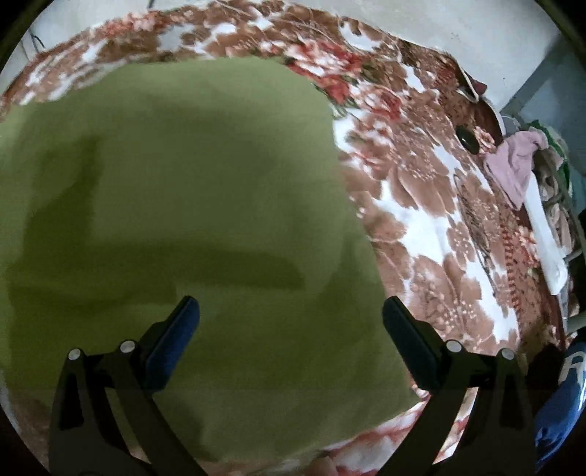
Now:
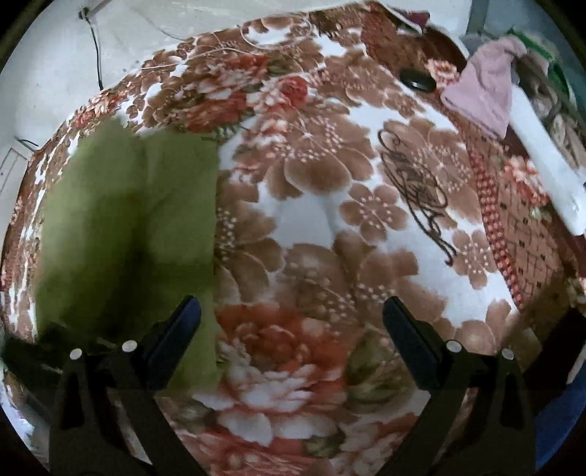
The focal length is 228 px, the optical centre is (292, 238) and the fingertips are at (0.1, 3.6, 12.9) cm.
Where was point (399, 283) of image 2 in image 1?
[475, 304]
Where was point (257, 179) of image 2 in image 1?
[380, 176]
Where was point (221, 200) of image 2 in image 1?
[342, 181]
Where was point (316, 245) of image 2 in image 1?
[433, 261]
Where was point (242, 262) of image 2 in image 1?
[380, 262]
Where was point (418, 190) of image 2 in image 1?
[477, 233]
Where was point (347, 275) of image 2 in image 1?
[452, 293]
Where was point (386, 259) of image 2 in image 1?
[470, 283]
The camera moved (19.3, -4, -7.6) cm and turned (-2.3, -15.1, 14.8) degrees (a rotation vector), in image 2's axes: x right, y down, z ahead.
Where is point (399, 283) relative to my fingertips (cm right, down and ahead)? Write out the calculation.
Same point in image 1: (475, 304)
Lens distortion: too large to triangulate
Depth by eye: about 22.7 cm
Right of the camera: about 11.7 cm
Down from the camera: about 4.9 cm
Offset = (right, down, depth) - fingertips = (11.7, 4.9, 22.7) - (0.1, 3.6, 12.9) = (11.6, 1.3, 9.8) cm
Would closing now pinch that exact spot? no
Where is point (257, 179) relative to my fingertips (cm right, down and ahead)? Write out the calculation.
Same point in image 1: (380, 176)
Lens distortion: small
With the camera's turn undone = (380, 176) rotated by (2.3, 15.1, -14.8) degrees = (435, 124)
Shift in x = 435 - 257 = 178 px
Pixels from centre = 435 - 292 = 143 px
Depth = (focal length * move right - pixels from centre * move ahead) / shift = (228 * 19.3 - 143 * (-7.6)) / 178 = (4400.4 - (-1086.8)) / 178 = 5487.2 / 178 = 30.8 cm
Right of the camera: about -4.9 cm
Down from the camera: about -8.2 cm
Offset = (right, down, depth) - fingertips = (-4.9, -8.2, 30.8) - (0.1, 3.6, 12.9) = (-5.0, -11.8, 17.9) cm
Would closing now pinch that exact spot? no
